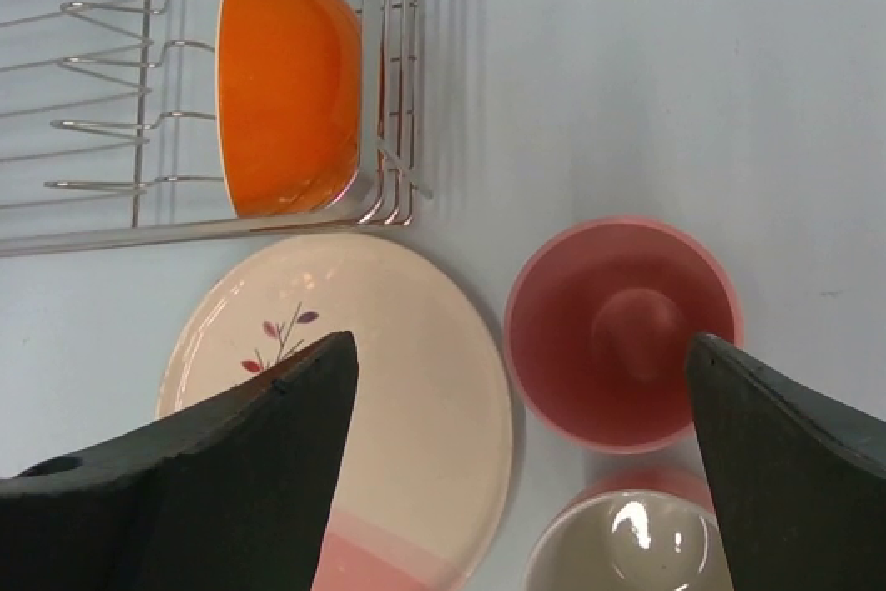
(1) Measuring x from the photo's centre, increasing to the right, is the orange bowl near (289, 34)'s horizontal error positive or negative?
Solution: negative
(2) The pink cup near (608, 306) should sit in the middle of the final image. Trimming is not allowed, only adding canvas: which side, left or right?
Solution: right
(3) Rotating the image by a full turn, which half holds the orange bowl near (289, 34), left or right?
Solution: left
